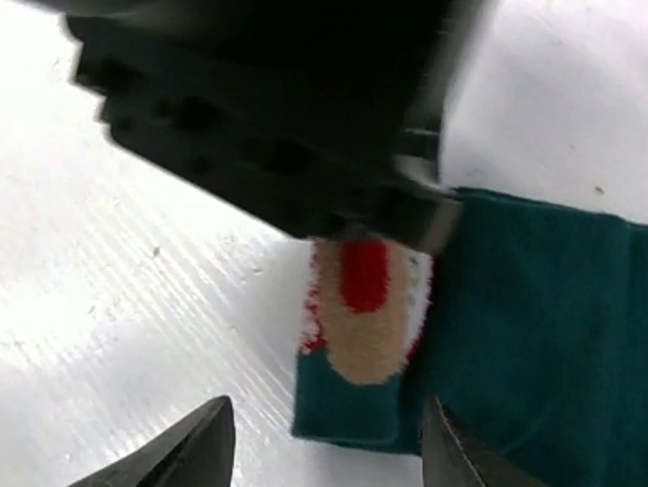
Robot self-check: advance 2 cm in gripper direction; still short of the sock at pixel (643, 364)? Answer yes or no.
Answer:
yes
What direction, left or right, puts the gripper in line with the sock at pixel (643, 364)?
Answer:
right
